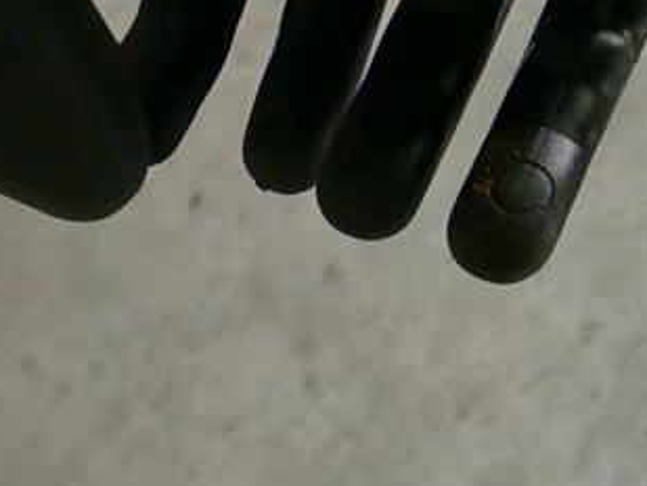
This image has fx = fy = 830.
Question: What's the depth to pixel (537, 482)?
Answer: 24.5 in, roughly.

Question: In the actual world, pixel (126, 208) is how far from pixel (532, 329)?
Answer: Roughly 12.6 in in a straight line.

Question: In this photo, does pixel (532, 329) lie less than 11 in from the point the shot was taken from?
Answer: nope

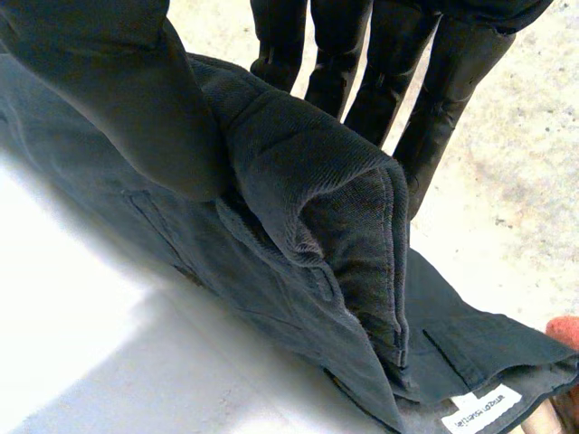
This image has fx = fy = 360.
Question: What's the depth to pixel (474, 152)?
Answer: 24.3 in, roughly.

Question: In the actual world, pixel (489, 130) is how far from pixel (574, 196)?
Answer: Roughly 6.6 in in a straight line.

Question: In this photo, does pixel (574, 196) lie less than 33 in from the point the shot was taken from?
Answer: yep

